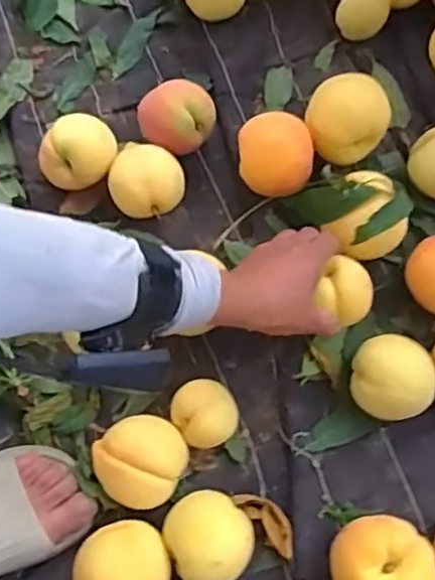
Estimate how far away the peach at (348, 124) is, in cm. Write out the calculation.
Edges: (348, 72), (348, 165)
Physical size ≈ 8.9 cm
Size in pixels = 165 - 72 = 93 px
Focal length ≈ 620 px
Distance = focal length * physical size / size in pixels = 620 * 8.9 / 93 = 59.3 cm
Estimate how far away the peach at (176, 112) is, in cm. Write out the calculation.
Edges: (136, 116), (216, 116)
Physical size ≈ 7.8 cm
Size in pixels = 216 - 136 = 80 px
Distance = focal length * physical size / size in pixels = 620 * 7.8 / 80 = 60.5 cm
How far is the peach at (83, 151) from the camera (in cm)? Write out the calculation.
Edges: (38, 151), (117, 151)
Physical size ≈ 7.6 cm
Size in pixels = 117 - 38 = 79 px
Distance = focal length * physical size / size in pixels = 620 * 7.6 / 79 = 59.6 cm
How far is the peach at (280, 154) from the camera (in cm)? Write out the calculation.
Edges: (275, 110), (275, 197)
Physical size ≈ 8.3 cm
Size in pixels = 197 - 110 = 87 px
Distance = focal length * physical size / size in pixels = 620 * 8.3 / 87 = 59.1 cm
